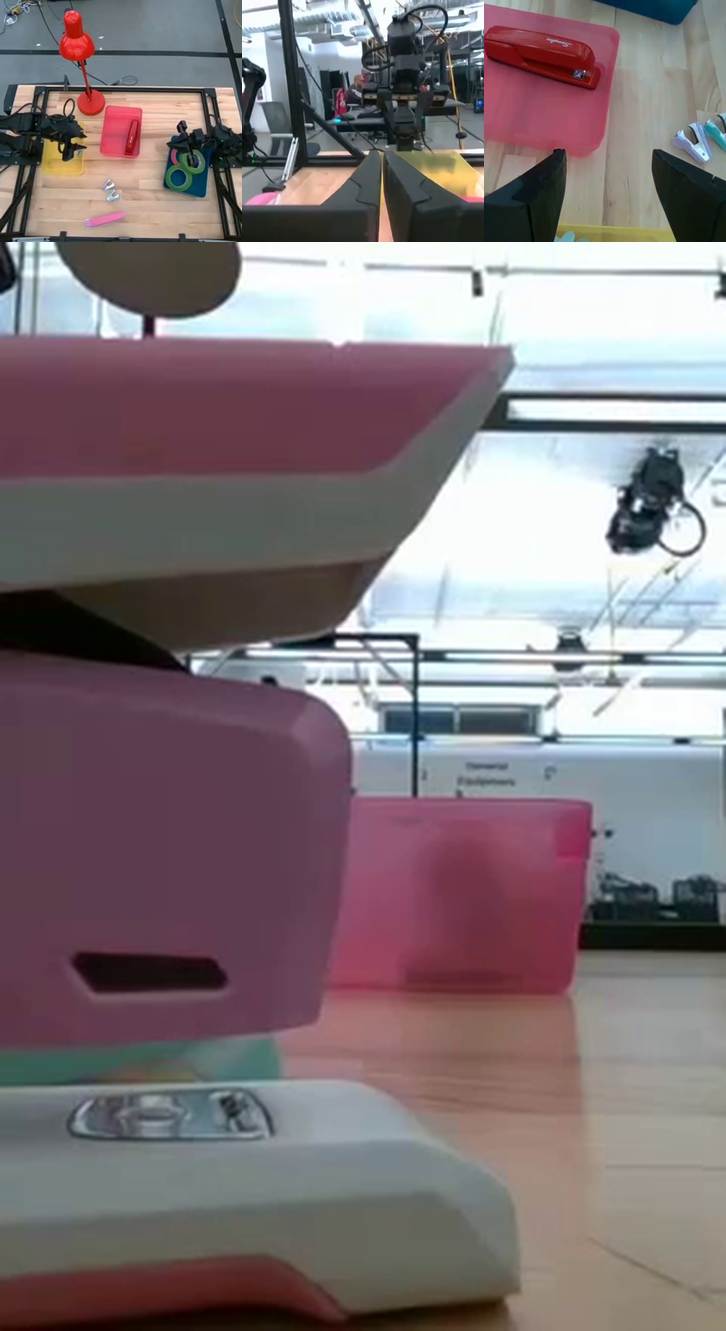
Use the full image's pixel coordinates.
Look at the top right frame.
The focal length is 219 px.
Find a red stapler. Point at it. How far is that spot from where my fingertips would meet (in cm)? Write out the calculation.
Where the fingertips would meet: at (611, 161), depth ≈ 11.0 cm
Red stapler: at (543, 55), depth ≈ 30.5 cm
Forward = object depth - fingertip depth = 30.5 - 11.0 = 19.5 cm
Right of the fingertips ≈ -7.7 cm
Down from the fingertips ≈ -11.4 cm
Total distance = √(forward² + right² + down²) = √(19.5² + (-7.7)² + (-11.4)²) = 23.9 cm
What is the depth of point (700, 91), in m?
0.345
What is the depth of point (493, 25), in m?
0.328
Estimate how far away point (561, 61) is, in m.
0.305
